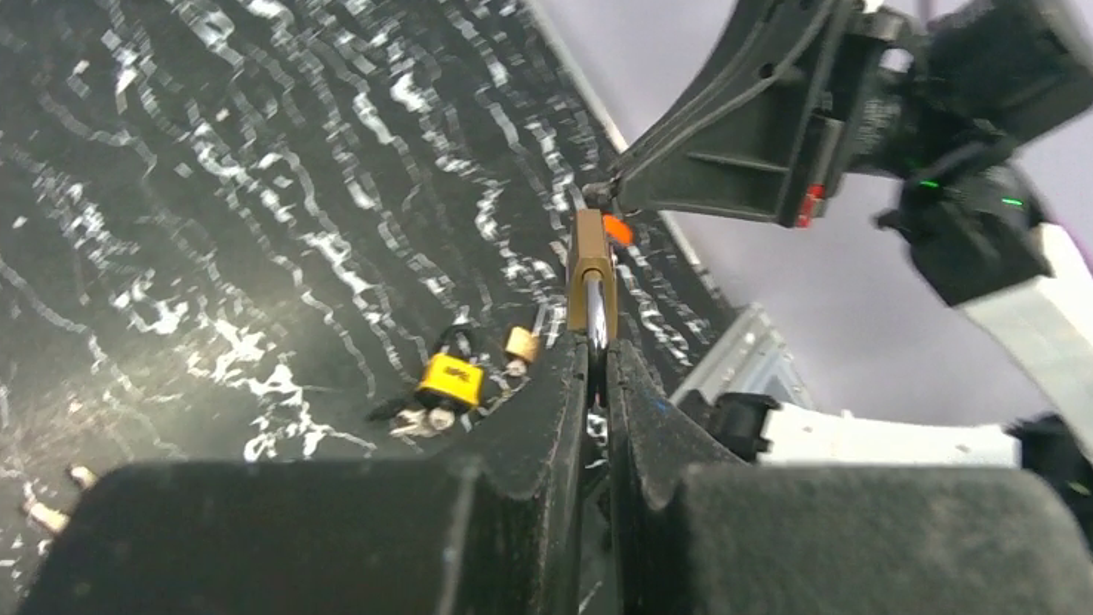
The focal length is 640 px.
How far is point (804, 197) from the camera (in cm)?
27.8
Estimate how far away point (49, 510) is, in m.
0.362
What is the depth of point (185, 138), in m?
0.483
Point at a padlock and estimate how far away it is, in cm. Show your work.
Position in the image: (449, 389)
Opposite edges: (428, 362), (482, 370)
Size in pixels = √((482 − 428)² + (370 − 362)²) = 55 px
True size ≈ 4.6 cm
Depth = focal length × true size / size in pixels = 640 × 4.6 / 55 = 53.5 cm
